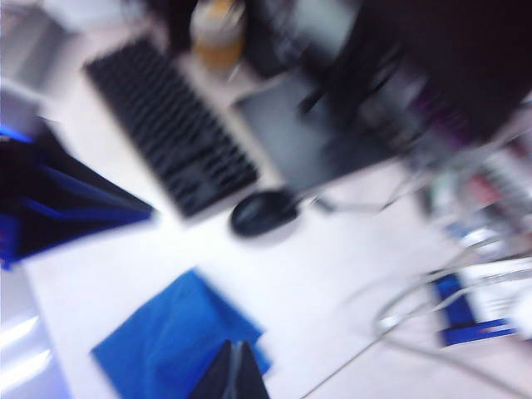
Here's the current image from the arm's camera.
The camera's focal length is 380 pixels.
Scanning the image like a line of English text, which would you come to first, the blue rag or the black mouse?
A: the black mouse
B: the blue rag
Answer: B
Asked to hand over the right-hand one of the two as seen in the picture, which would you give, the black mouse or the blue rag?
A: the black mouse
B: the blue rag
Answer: A
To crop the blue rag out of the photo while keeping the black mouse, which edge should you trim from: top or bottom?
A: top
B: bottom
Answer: B
